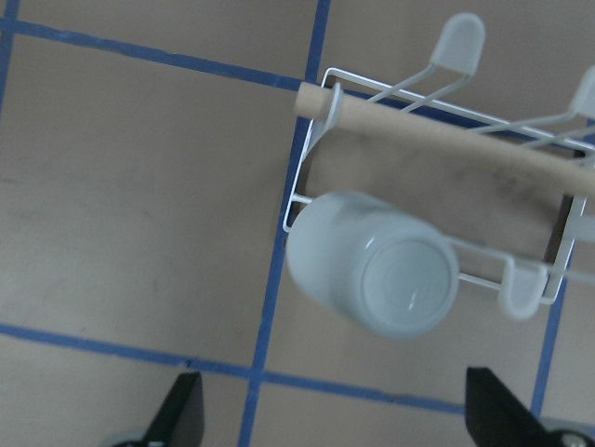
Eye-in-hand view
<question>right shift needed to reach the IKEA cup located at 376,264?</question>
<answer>Yes</answer>
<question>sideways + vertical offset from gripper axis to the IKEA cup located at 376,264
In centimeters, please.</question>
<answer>Right by 2.2 cm and up by 3.5 cm</answer>
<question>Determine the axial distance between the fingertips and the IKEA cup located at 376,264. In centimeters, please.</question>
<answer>3.7 cm</answer>
